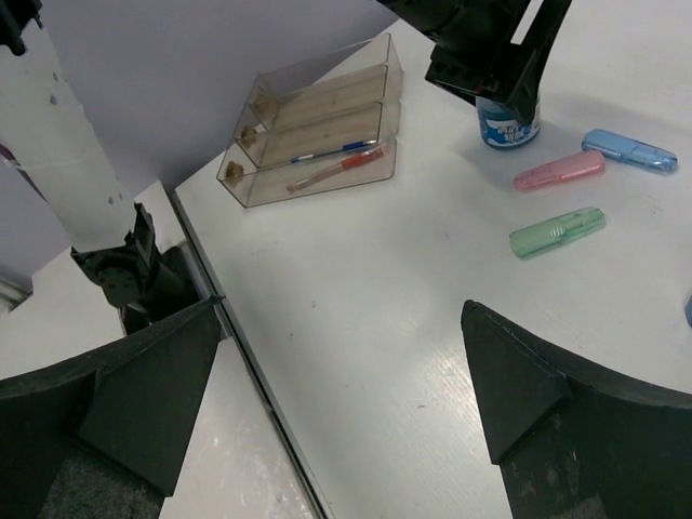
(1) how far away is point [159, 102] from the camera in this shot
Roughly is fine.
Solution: 0.66 meters
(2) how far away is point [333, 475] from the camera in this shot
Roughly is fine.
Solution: 0.35 meters
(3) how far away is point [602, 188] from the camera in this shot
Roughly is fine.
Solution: 0.40 meters
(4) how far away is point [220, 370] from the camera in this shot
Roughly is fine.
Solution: 0.46 meters
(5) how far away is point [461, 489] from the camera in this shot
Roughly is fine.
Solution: 0.31 meters
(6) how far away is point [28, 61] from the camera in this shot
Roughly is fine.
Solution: 0.29 meters
